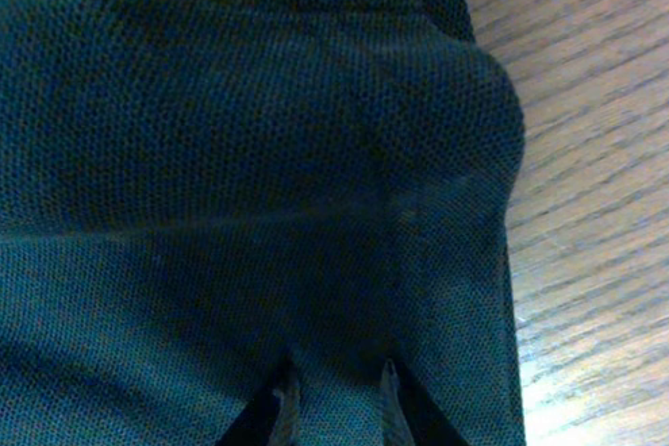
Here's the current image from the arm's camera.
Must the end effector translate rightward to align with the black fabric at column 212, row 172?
no
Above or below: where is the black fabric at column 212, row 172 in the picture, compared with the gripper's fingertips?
above
